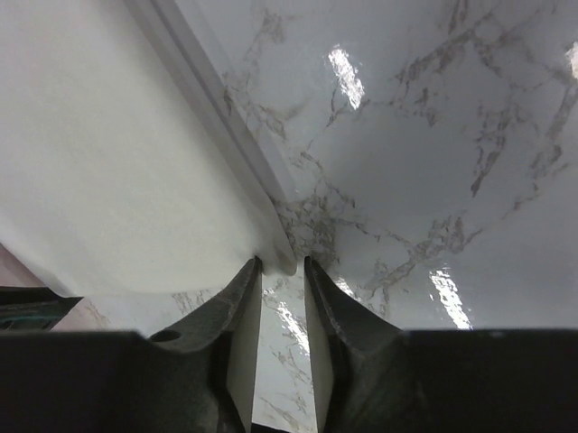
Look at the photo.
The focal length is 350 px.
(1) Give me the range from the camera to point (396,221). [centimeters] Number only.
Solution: 11.9
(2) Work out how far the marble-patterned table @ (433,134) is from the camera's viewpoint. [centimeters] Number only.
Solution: 9.7
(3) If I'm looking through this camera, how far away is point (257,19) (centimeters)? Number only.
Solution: 10.1
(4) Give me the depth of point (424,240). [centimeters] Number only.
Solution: 11.8
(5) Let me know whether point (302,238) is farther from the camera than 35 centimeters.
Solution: No.
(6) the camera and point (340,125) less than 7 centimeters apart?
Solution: No.
